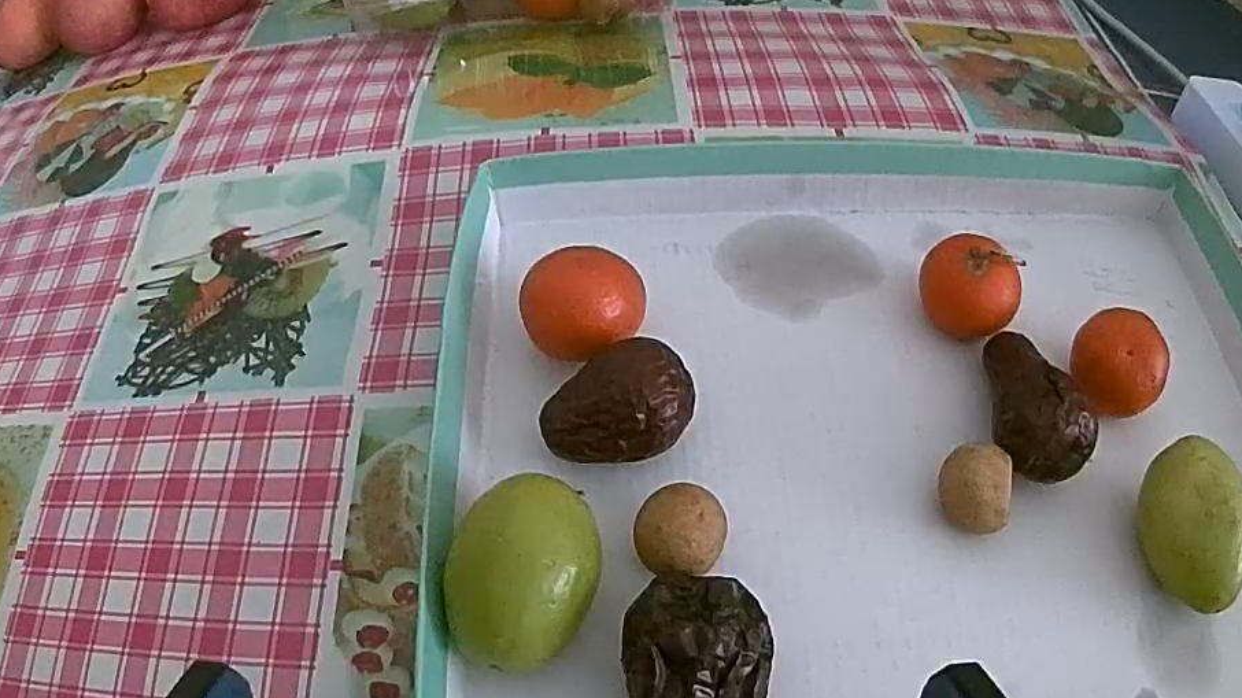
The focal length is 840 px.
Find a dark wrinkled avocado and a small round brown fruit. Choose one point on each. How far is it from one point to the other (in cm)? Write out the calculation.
Dark wrinkled avocado: at (616, 403), depth: about 23.1 cm
Small round brown fruit: at (682, 527), depth: about 21.8 cm
Difference in the image plane: about 3.7 cm
Depth difference = 23.1 - 21.8 = 1.3 cm
Straight-line distance = sqrt(difference in the image plane^2 + depth difference^2) = sqrt(3.7^2 + 1.3^2) = 3.9 cm
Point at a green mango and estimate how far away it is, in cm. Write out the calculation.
Pixel: (520, 568)
Edges: (490, 667), (553, 478)
Apparent size = sqrt((553 - 490)^2 + (667 - 478)^2) = 199 px
Actual size: about 5.0 cm
Distance = focal length * actual size / apparent size = 840 * 5.0 / 199 = 21.1 cm
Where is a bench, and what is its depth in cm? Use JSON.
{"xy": [147, 483], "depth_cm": 26.4}
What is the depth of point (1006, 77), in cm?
35.0
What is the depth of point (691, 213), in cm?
30.6
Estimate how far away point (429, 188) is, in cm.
32.7
